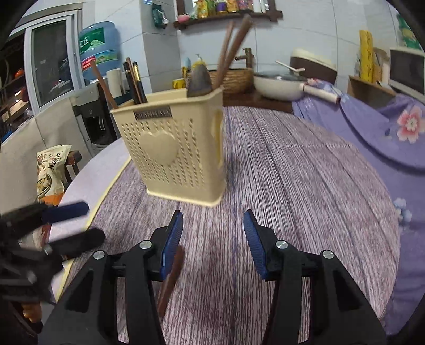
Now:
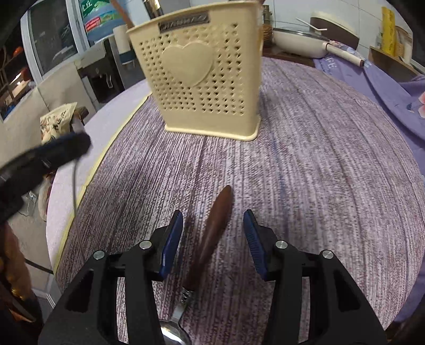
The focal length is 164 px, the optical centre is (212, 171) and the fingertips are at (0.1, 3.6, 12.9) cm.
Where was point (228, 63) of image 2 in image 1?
[189, 150]
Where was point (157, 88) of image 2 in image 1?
[138, 162]
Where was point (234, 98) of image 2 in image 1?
[197, 176]
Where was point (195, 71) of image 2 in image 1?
[165, 155]
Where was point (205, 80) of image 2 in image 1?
[173, 162]
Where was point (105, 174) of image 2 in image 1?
[99, 227]
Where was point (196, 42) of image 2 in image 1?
[163, 132]
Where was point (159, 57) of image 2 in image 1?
[137, 139]
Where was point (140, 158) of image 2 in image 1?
[127, 217]
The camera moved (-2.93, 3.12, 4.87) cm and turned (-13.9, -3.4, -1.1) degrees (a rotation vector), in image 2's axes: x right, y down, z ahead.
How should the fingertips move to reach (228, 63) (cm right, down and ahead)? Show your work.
Match in image 1: (189, 150)
Lens distortion: too large to triangulate
Depth ≈ 12.6 cm
Right of the camera ≈ 1.5 cm
Down from the camera ≈ -9.8 cm
From the fingertips = (right, down, depth) - fingertips = (1.5, -9.8, 12.6) - (0.1, 3.6, 12.9) = (1.4, -13.4, -0.3) cm
Would closing now pinch that exact spot? no
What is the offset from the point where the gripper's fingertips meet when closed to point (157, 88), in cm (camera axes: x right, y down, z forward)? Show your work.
Match in image 1: (138, 162)
Lens distortion: too large to triangulate
Depth ≈ 17.4 cm
Right of the camera ≈ -6.7 cm
Down from the camera ≈ -10.1 cm
From the fingertips = (right, down, depth) - fingertips = (-6.7, -10.1, 17.4) - (0.1, 3.6, 12.9) = (-6.8, -13.7, 4.5) cm
Would closing now pinch that exact spot? no
